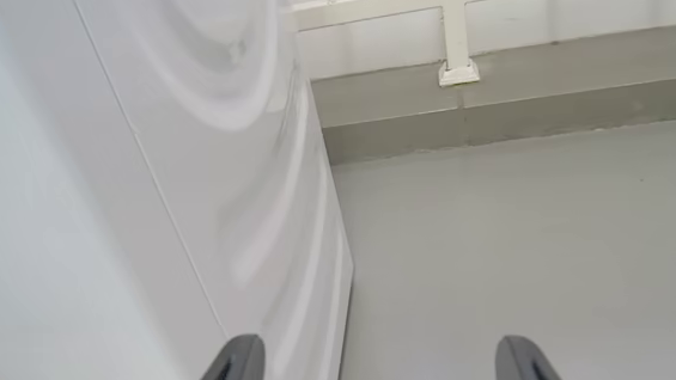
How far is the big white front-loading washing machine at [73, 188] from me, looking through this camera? 23.5 centimetres.
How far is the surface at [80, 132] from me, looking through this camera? 23.9 centimetres.
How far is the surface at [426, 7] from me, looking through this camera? 96.3 centimetres.
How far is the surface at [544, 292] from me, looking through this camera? 65.2 centimetres.
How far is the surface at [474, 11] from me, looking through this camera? 107.4 centimetres.
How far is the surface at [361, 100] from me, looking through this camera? 101.6 centimetres.
